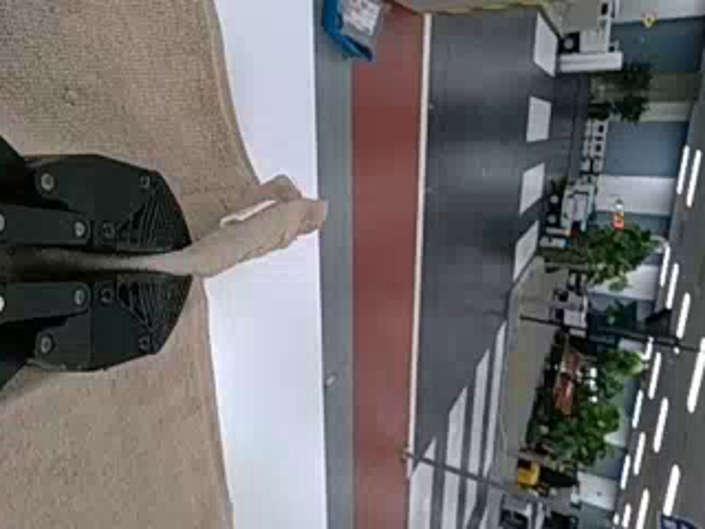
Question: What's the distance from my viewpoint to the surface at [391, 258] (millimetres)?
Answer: I'd estimate 2774 millimetres.

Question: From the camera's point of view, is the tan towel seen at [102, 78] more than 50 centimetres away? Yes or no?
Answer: no

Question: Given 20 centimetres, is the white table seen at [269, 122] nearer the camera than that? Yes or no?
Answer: no

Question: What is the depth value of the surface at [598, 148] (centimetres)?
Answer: The surface at [598, 148] sits about 1216.9 centimetres away.

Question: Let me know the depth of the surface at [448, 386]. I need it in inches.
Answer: Estimated at 166.5 inches.

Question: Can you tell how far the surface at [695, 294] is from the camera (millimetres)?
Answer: It's 8050 millimetres away.

